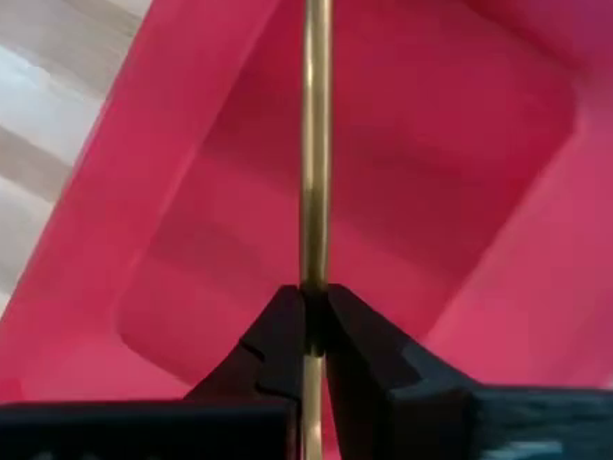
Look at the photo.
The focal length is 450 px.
Operator: The spot at (285, 60) from the spot at (526, 227), distance (centimetres)? Roughly is fine.
Robot: 11
Operator: the depth at the spot at (61, 274) (centimetres)? Roughly is fine.
Robot: 17
Operator: What is the depth value of the spot at (285, 60) (centimetres)? Roughly is fine.
Robot: 16
Operator: In this picture, how far from the camera is the spot at (481, 281) (centimetres)? Roughly is fine.
Robot: 18
